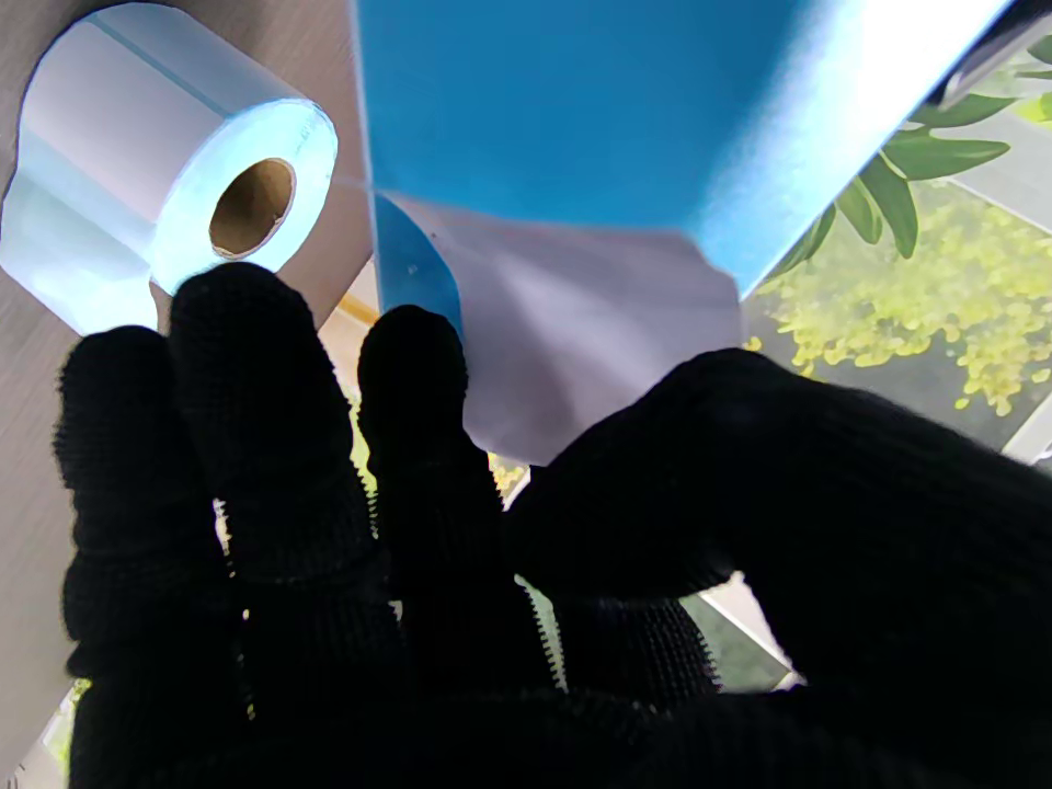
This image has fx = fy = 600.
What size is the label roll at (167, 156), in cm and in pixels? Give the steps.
Actual size ≈ 11.2 cm
Endpoints: (57, 315), (240, 52)
Size in the image = √((240 - 57)² + (315 - 52)²) = 320 px
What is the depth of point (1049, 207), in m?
0.338
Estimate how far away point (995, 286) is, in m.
0.343
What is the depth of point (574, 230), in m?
0.100
